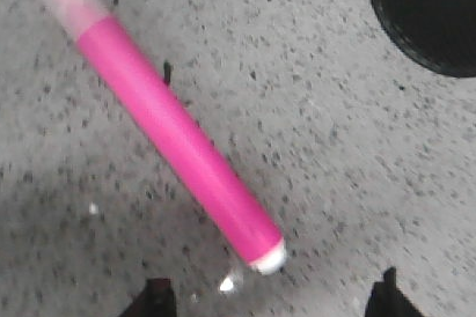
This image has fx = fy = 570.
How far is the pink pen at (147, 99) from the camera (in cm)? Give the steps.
True span ≈ 1.5 cm
Endpoints: (131, 113), (166, 85)
Span in pixels = √((166 − 131)² + (113 − 85)²) = 45 px
Distance from the camera = focal length × true span / span in pixels = 570 × 1.5 / 45 = 19.0 cm
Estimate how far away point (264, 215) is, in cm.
19.6
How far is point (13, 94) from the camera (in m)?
0.186
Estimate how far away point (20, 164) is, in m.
0.184
